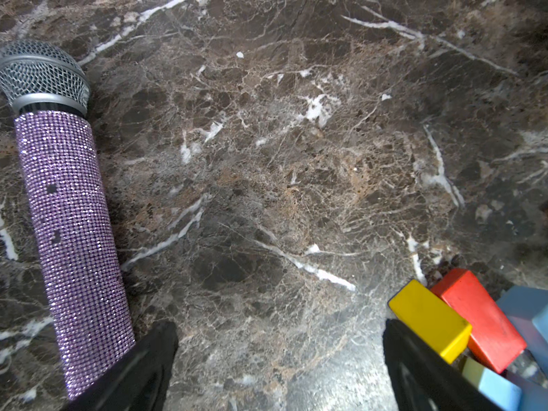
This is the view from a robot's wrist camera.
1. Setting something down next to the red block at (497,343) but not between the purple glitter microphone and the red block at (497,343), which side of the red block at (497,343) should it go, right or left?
Right
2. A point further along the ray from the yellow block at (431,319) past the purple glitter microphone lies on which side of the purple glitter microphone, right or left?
Left
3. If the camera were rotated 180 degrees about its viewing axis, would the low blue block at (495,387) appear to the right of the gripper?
No
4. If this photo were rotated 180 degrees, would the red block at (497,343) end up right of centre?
No
